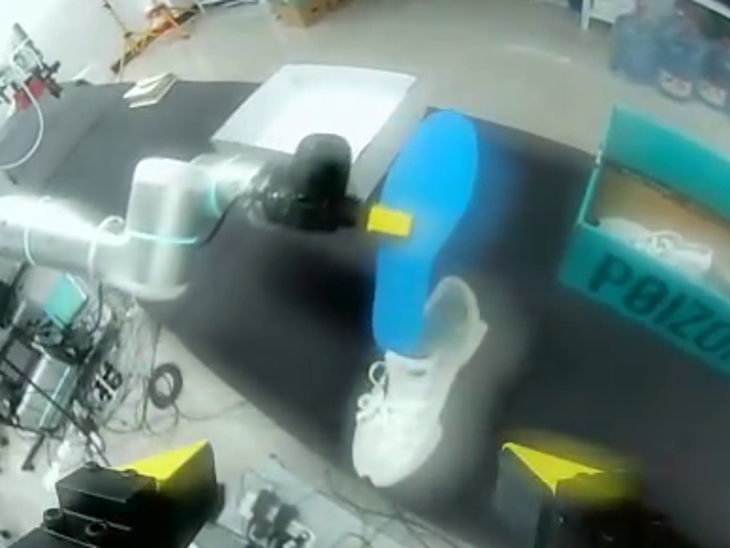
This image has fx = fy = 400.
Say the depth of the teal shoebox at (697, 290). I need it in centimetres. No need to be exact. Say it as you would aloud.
Thirty-seven centimetres
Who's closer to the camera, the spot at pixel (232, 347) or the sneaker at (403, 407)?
The sneaker at (403, 407)
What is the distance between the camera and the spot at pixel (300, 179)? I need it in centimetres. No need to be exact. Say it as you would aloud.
Forty-two centimetres
